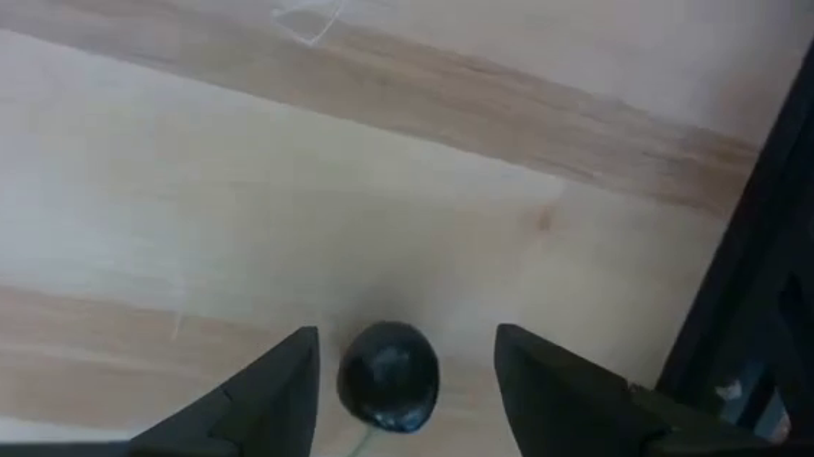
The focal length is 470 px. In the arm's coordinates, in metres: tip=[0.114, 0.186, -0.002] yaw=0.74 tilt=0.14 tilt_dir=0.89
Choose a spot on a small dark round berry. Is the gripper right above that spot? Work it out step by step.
Small dark round berry: at (390, 378)
Spot straight below the gripper: (409, 342)
Gap right in the image ≈ -0.005 m
Gap up in the image ≈ -0.006 m
Image right, in the arm's axes = (cos(yaw), sin(yaw)) = (cos(0.74), sin(0.74)) = (0.738, 0.674)
Image up, in the arm's axes = (-sin(yaw), cos(yaw)) = (-0.674, 0.738)
Move = gap right × image right + gap up × image up = -0.005 × (0.738, 0.674) + (-0.006) × (-0.674, 0.738) = (0.000, -0.008) m
Target = tip + move = (0.114, 0.186) + (0.000, -0.008) = (0.114, 0.178) m
Distance to move = √(0.000² + (-0.008)²) = 0.008 m
Lined up (within 0.02 m)? 0.008 < 0.02, so yes
